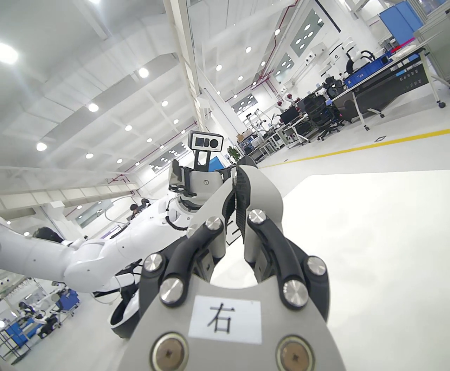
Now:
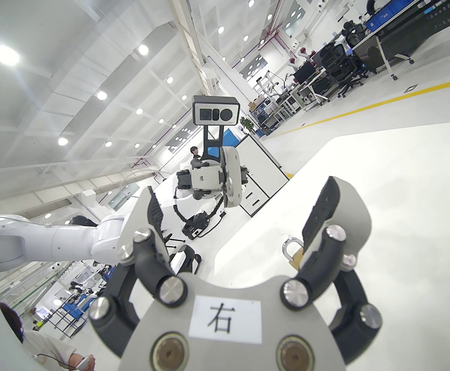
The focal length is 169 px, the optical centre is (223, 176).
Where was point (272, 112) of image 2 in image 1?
[258, 145]
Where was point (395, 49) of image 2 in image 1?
[368, 104]
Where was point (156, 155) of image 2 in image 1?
[138, 173]
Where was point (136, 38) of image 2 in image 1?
[139, 61]
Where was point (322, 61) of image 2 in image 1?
[305, 107]
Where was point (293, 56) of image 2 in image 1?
[280, 100]
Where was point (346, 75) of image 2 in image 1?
[325, 122]
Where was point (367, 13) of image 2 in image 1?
[346, 72]
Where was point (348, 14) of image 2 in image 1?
[330, 70]
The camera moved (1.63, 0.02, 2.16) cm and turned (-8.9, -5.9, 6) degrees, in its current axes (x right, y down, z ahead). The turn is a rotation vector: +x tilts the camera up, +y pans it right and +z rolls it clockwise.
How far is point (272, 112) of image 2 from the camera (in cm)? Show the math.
Match in image 1: (258, 145)
Lens distortion: small
Without the rotation = (258, 145) rotated by (8.9, 5.9, -6) degrees = (273, 111)
Disparity in x = 273 - 272 = 1 px, too small to triangulate
Depth by eye ≈ 592.1 cm
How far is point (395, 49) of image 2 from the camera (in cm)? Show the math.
Match in image 1: (368, 104)
Lens distortion: too large to triangulate
Depth by eye ≈ 207.8 cm
